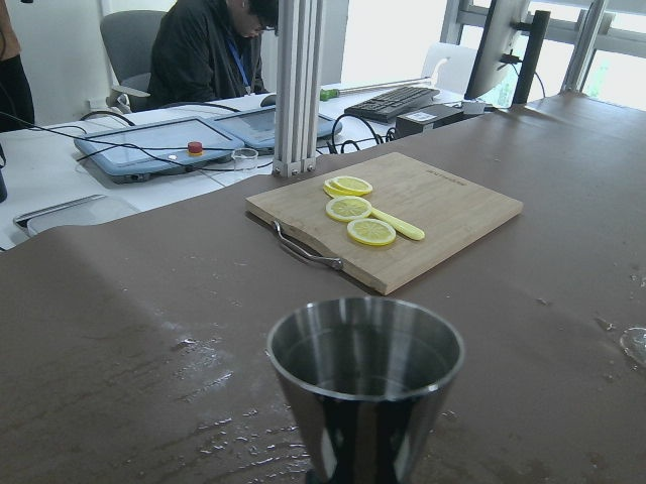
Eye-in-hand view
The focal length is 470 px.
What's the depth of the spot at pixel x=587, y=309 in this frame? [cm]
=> 50.6 cm.
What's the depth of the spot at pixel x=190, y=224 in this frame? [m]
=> 0.578 m.
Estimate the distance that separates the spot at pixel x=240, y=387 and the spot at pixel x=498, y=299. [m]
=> 0.291 m.
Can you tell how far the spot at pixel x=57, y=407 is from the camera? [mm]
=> 340 mm.
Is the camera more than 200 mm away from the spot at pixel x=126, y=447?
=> Yes.
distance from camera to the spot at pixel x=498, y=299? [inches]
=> 19.9 in.
